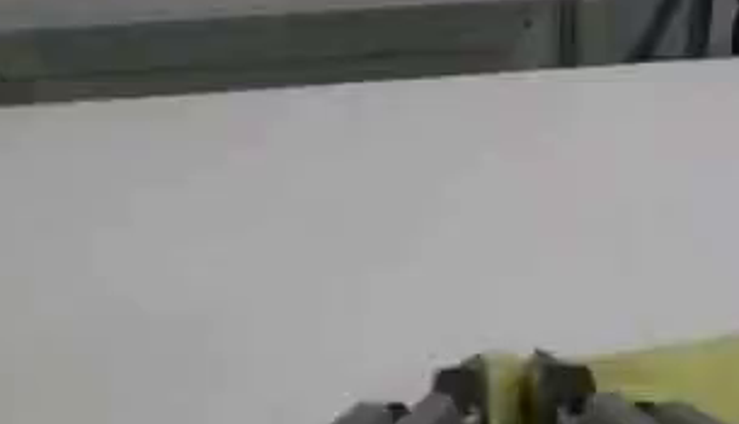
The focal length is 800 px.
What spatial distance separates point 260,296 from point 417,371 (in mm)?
66

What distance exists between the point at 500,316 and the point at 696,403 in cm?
6.7

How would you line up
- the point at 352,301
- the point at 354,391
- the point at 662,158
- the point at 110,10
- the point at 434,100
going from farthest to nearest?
the point at 110,10
the point at 434,100
the point at 662,158
the point at 352,301
the point at 354,391

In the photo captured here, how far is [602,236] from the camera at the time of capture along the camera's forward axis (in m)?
0.294

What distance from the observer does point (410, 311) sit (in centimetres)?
26.5

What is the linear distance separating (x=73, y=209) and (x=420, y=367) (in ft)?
0.556

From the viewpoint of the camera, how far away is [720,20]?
1.086 m

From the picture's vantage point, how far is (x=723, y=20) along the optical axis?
1078 mm

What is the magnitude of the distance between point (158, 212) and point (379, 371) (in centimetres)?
13.2

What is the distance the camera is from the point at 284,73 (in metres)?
1.251

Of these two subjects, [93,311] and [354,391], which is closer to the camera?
[354,391]

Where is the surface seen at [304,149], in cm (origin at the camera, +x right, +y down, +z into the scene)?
(-2.9, -2.9, 37.0)

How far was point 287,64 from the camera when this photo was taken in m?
1.243

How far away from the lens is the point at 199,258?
30.0cm

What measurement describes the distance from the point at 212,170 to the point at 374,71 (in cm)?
92.8

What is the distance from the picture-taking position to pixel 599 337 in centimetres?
24.6

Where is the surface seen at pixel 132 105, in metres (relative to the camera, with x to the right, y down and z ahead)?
(-0.120, -0.055, 0.426)

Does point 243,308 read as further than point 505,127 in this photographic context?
No

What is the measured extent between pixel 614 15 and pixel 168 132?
3.175ft

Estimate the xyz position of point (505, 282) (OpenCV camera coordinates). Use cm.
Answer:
(4.7, 2.4, 27.4)

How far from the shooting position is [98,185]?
0.352 meters

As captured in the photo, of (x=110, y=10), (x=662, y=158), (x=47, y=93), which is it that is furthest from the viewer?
(x=47, y=93)

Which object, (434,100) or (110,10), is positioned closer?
(434,100)
